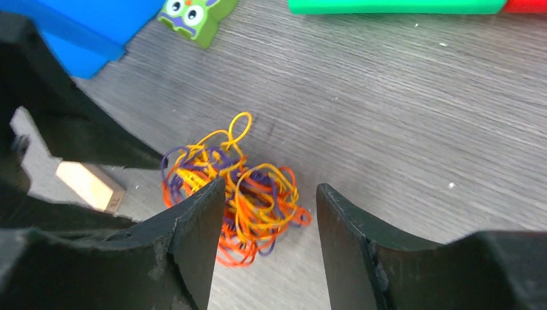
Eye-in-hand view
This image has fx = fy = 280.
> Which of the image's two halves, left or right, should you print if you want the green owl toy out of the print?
Right
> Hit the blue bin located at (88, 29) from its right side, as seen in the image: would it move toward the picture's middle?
No
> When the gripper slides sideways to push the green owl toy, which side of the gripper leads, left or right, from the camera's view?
Left
